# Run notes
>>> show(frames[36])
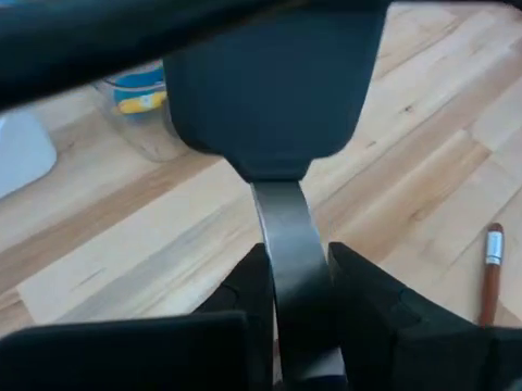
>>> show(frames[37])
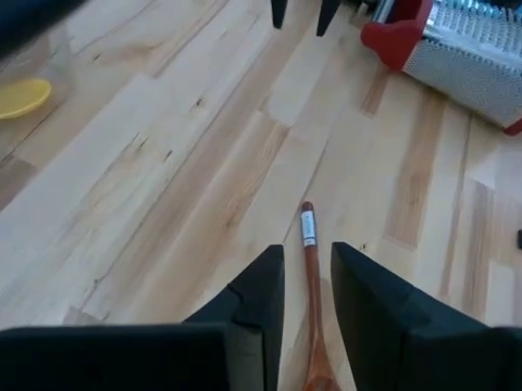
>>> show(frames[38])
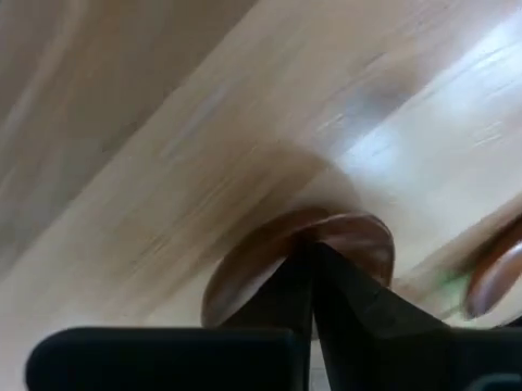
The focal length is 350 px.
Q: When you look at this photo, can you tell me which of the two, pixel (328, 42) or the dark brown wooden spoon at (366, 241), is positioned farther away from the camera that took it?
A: the dark brown wooden spoon at (366, 241)
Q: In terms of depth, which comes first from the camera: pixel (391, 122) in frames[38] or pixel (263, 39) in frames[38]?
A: pixel (263, 39) in frames[38]
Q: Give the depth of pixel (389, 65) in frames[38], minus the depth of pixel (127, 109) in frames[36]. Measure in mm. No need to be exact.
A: -283 mm
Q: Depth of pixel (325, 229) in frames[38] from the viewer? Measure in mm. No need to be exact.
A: approx. 103 mm
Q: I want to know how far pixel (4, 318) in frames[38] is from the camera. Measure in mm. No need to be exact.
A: approx. 95 mm
